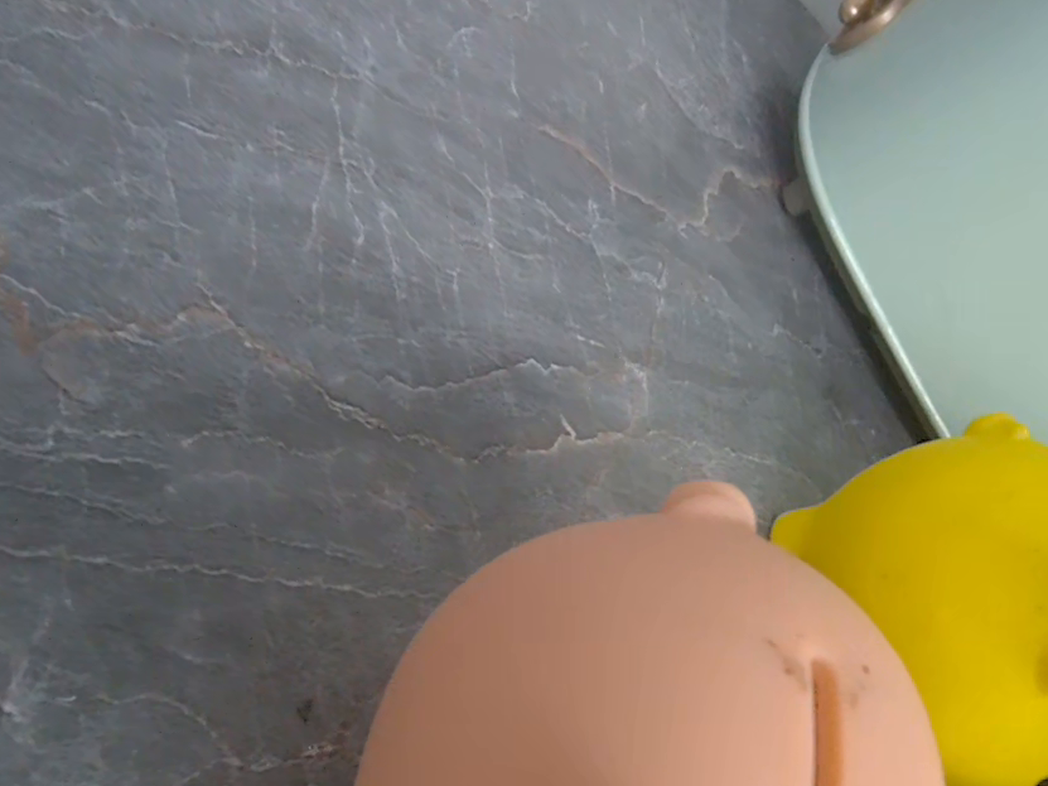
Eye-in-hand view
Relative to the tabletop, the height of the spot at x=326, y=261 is 0 inches.
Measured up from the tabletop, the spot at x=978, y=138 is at 3 inches.
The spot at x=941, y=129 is 3 inches above the tabletop.
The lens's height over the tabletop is 7 inches.
